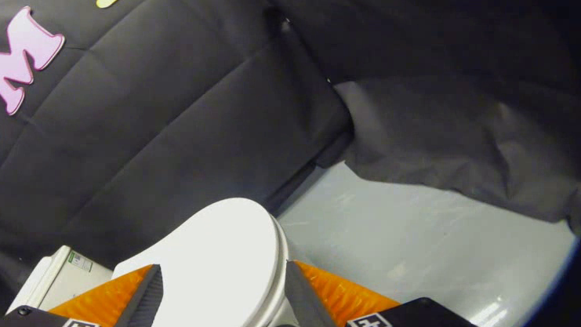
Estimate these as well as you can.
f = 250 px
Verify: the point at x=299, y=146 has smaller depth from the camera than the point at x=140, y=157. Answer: No
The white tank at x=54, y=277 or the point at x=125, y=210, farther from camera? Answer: The point at x=125, y=210
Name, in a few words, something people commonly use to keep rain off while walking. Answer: An umbrella
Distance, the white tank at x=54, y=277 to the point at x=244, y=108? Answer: Approx. 84.5 centimeters
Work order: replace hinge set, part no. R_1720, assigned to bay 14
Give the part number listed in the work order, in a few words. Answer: Part no. R_1720
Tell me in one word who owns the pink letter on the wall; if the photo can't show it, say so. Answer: Unknown
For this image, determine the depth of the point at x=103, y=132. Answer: Approx. 67.4 centimeters
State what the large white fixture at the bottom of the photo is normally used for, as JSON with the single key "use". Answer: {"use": "going to the bathroom"}
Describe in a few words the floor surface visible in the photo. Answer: Smooth, shiny grey floor
